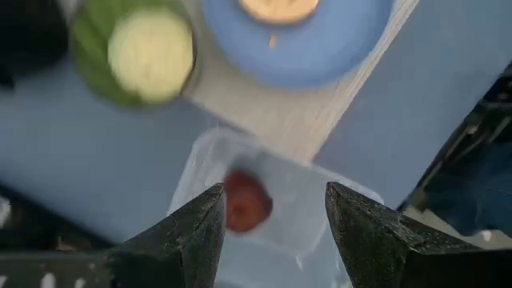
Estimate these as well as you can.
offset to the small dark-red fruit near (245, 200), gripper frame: left: 2.4 cm; down: 8.9 cm; forward: 13.7 cm
